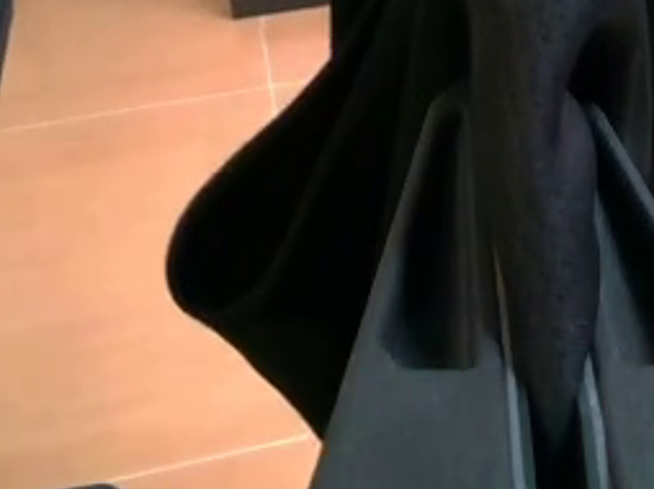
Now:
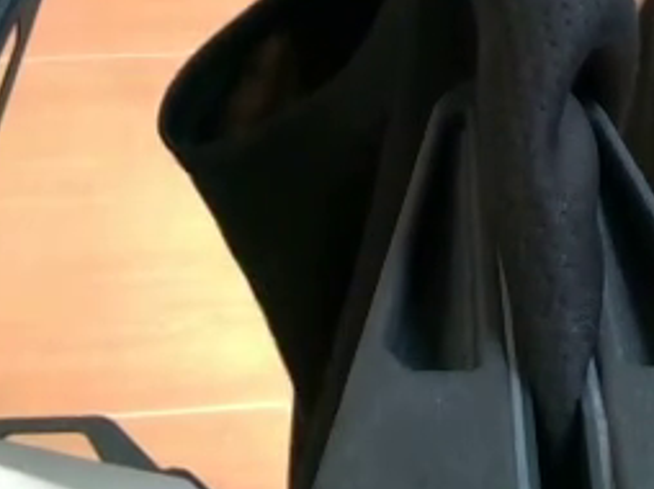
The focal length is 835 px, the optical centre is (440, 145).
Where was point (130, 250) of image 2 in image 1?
[105, 314]
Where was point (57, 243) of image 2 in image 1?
[32, 316]
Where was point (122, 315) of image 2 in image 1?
[107, 379]
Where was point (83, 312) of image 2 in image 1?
[67, 382]
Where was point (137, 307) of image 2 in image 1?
[121, 369]
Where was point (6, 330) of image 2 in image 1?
out of view
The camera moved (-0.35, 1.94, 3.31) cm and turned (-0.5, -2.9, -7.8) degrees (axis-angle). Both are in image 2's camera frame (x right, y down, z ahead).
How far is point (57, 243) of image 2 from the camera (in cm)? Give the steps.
Same point in image 1: (32, 316)
Lens distortion: small
With the camera's turn undone = (32, 316) rotated by (0.5, 2.9, 7.8) degrees = (65, 252)
Parallax in y = 252 - 243 = 9 px, too small to triangulate
Depth: about 135.3 cm
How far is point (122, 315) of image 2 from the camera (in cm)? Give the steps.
Same point in image 1: (107, 379)
Lens distortion: small
With the camera's turn undone = (107, 379) rotated by (0.5, 2.9, 7.8) degrees = (128, 323)
Parallax in y = 323 - 315 = 8 px, too small to triangulate
Depth: about 126.8 cm
